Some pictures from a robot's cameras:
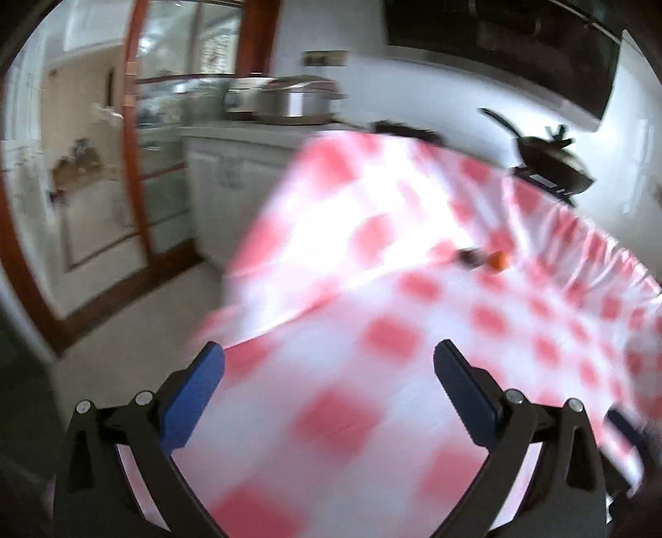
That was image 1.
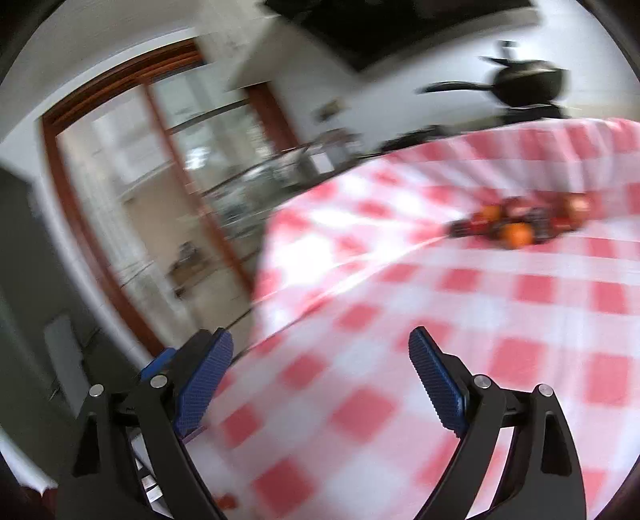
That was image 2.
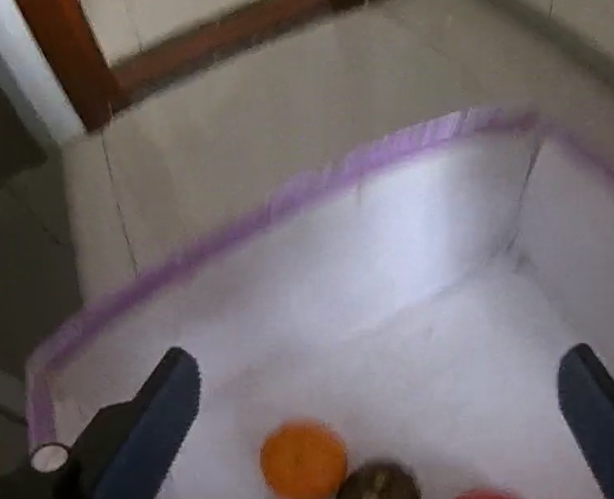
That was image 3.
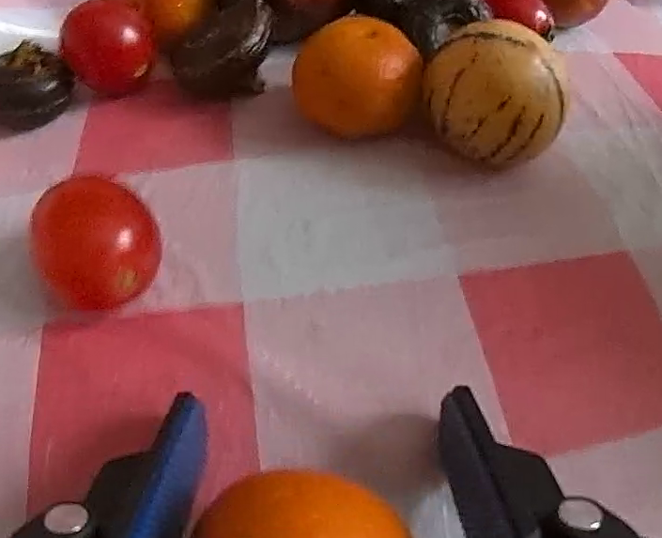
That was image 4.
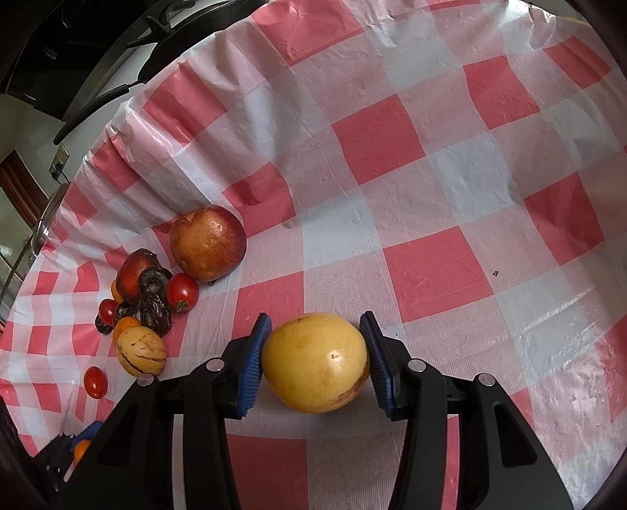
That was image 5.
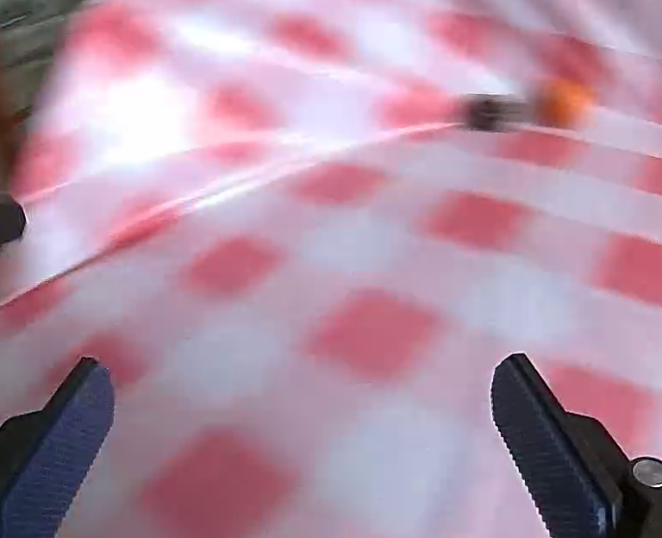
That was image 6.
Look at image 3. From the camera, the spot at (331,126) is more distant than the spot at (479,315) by 79.6 cm.
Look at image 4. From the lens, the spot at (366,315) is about 14.8 cm away.
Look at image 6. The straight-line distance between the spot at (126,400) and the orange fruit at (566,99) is 39.9 cm.
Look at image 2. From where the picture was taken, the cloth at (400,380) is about 24.5 cm away.
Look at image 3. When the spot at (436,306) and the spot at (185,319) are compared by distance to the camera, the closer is the spot at (185,319).
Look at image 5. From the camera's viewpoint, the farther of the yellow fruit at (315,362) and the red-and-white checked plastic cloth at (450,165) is the red-and-white checked plastic cloth.
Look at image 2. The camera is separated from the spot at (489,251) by 35.6 cm.
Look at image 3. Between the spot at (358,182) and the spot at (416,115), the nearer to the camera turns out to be the spot at (358,182).
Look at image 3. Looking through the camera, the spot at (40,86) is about 109.4 cm away.
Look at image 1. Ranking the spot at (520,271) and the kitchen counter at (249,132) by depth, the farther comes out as the kitchen counter at (249,132).
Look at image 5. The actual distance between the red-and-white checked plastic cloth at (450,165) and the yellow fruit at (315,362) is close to 14.8 cm.
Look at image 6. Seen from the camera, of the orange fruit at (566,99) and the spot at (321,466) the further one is the orange fruit at (566,99).
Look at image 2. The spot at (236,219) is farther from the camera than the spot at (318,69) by 45.3 cm.
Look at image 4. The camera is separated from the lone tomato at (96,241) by 13.7 cm.
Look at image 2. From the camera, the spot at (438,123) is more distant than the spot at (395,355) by 54.9 cm.
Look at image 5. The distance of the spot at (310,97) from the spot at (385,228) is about 10.3 cm.
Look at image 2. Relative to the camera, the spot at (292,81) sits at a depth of 123.5 cm.
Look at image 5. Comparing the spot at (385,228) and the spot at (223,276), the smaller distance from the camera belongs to the spot at (385,228).
